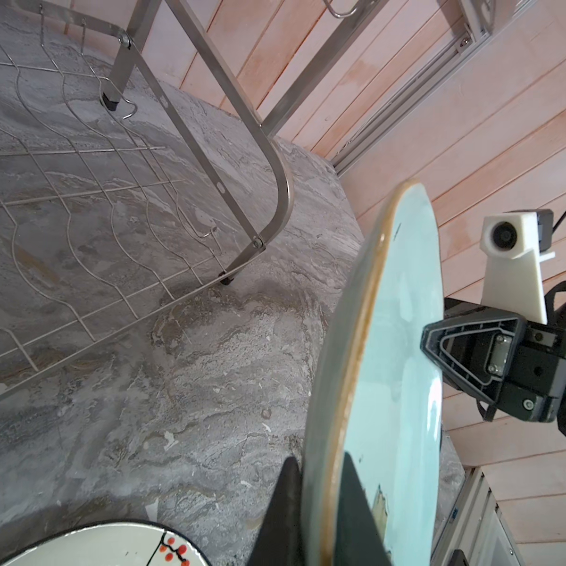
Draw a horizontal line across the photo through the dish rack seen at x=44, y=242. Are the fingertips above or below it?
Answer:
The fingertips appear below the dish rack seen at x=44, y=242 in the photo.
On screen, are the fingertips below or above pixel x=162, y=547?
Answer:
In the photo, the fingertips are above pixel x=162, y=547.
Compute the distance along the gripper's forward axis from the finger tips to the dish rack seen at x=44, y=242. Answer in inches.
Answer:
About 7.2 inches, forward only.
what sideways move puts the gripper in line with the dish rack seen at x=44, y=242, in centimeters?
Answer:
Best guess: 22.5 centimeters left.
